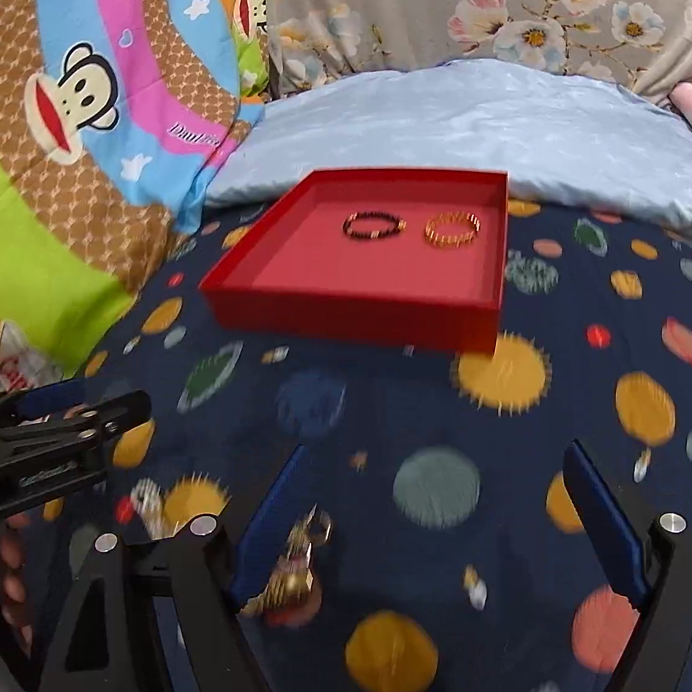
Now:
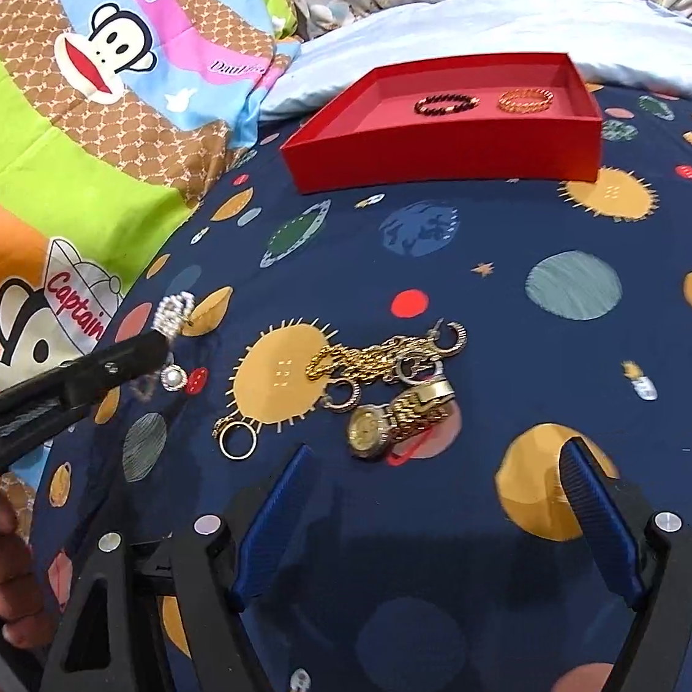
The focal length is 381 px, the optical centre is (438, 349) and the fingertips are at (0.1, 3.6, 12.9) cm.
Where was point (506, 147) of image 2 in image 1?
[401, 323]
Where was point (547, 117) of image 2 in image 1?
[448, 293]
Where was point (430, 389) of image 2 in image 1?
[294, 580]
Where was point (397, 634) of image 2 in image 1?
out of view
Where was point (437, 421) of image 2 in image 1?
[301, 599]
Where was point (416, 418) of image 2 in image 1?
[284, 598]
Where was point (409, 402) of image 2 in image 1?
[281, 581]
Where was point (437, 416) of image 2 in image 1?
[301, 596]
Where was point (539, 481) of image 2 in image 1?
[377, 654]
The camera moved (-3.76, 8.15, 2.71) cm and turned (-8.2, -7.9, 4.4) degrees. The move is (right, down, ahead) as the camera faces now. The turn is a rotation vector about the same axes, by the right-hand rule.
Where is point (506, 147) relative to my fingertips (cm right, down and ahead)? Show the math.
Same point in image 1: (401, 323)
Lens distortion: too large to triangulate
Depth: about 22.6 cm
Right of the camera: about 4.5 cm
Down from the camera: about -13.5 cm
From the fingertips = (right, down, depth) - fingertips = (4.5, -13.5, 22.6) - (0.1, 3.6, 12.9) = (4.4, -17.1, 9.7) cm
Would closing now pinch that exact spot? no
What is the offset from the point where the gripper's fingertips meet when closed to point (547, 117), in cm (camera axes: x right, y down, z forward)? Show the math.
Same point in image 1: (448, 293)
Lens distortion: too large to triangulate
Depth: about 20.1 cm
Right of the camera: about 6.9 cm
Down from the camera: about -14.7 cm
From the fingertips = (right, down, depth) - fingertips = (6.9, -14.7, 20.1) - (0.1, 3.6, 12.9) = (6.8, -18.3, 7.2) cm
Would closing now pinch that exact spot? no
